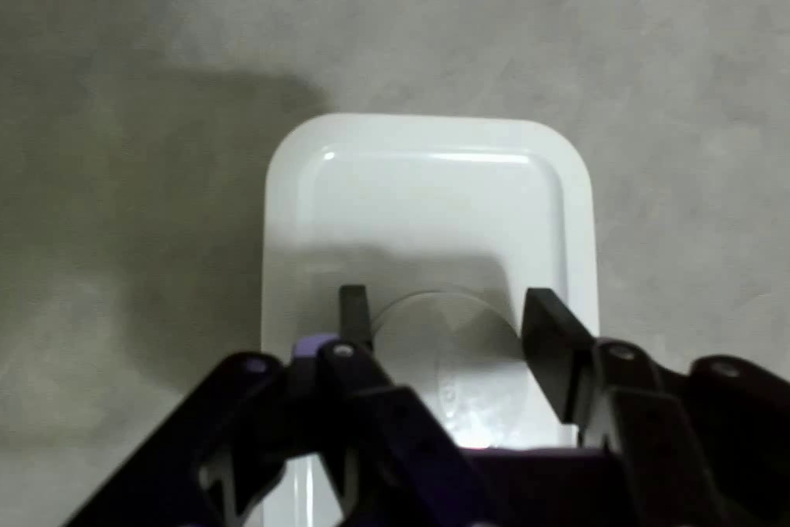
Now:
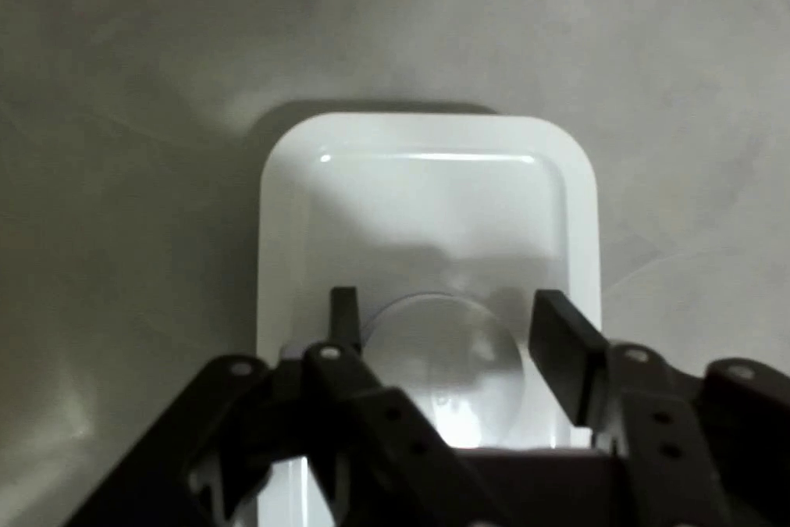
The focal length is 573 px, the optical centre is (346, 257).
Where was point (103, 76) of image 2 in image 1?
hidden
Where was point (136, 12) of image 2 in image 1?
hidden
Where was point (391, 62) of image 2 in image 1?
[620, 179]
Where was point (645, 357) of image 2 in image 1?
on the gripper
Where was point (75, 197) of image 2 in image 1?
hidden
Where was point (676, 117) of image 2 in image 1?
[773, 213]
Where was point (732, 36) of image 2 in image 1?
out of view
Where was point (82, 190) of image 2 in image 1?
hidden
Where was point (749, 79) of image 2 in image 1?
out of view
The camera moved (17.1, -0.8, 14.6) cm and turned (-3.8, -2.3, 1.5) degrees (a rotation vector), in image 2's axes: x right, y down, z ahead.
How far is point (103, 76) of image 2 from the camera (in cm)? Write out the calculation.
Same point in image 1: hidden, so can't triangulate
Depth ~ 19.9 cm
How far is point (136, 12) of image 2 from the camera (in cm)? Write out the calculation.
Same point in image 1: hidden, so can't triangulate
Depth ~ 19.9 cm
